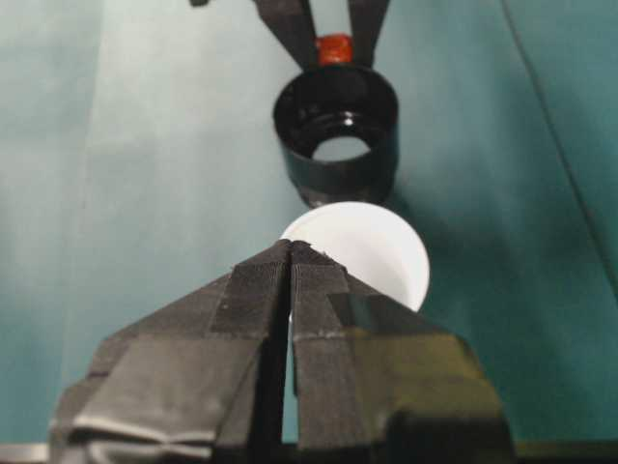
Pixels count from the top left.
Question: How far from the camera would you say point (441, 55) is?
Answer: 46.3 cm

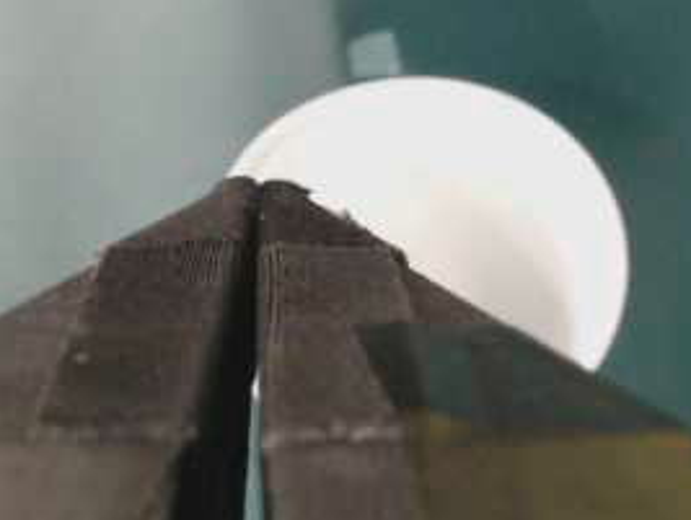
Question: How far from the camera would you say the paper cup at (500, 216) is?
Answer: 32.5 cm

